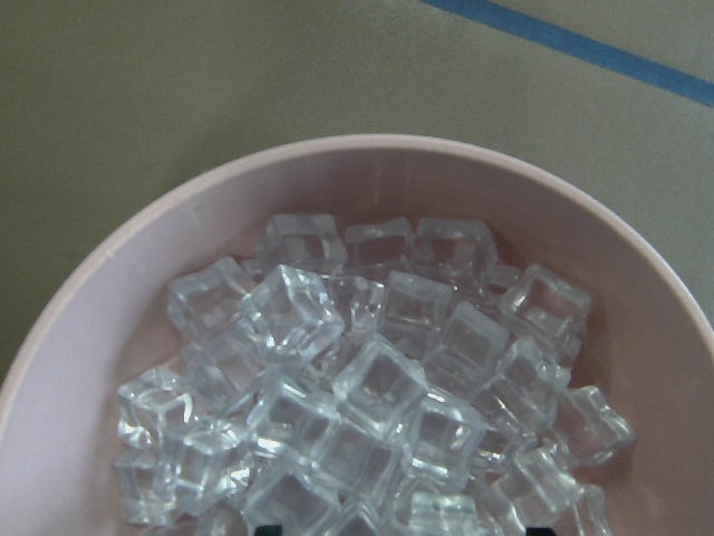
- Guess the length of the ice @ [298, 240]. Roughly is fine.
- 3 centimetres or so.
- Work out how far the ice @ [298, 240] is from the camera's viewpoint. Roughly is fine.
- 17 centimetres, roughly.
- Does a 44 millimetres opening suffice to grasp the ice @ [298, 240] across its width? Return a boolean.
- True
